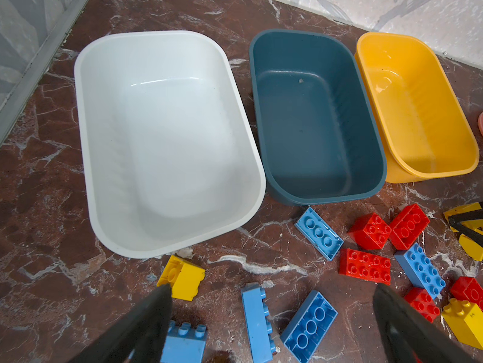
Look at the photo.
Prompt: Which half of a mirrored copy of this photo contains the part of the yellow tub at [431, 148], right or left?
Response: left

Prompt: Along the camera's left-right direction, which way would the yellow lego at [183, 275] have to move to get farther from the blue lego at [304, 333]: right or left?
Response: left

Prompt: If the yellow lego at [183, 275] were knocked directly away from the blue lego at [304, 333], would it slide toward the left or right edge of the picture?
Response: left

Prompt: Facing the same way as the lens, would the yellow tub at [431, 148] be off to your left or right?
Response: right

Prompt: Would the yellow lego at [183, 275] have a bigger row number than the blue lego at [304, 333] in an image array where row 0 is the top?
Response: no

